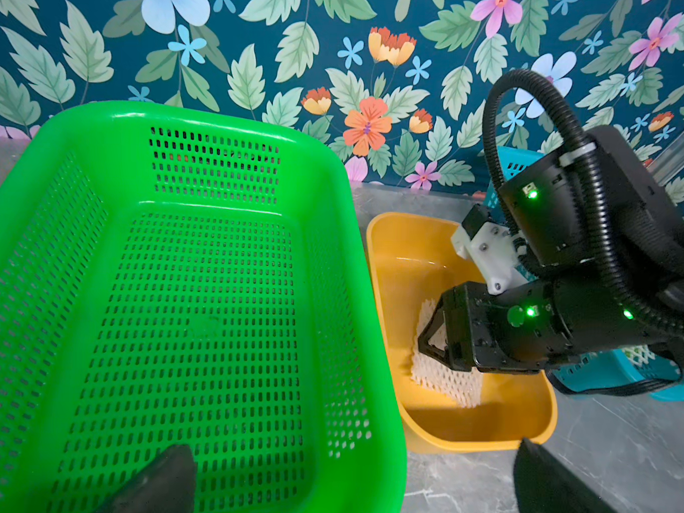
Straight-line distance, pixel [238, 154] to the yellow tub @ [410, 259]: 240 mm.
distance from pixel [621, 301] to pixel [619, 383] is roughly 202 mm
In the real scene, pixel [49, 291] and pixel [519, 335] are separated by 355 mm, point to point.
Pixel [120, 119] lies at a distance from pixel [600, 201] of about 402 mm.
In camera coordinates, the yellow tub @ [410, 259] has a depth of 443 mm.
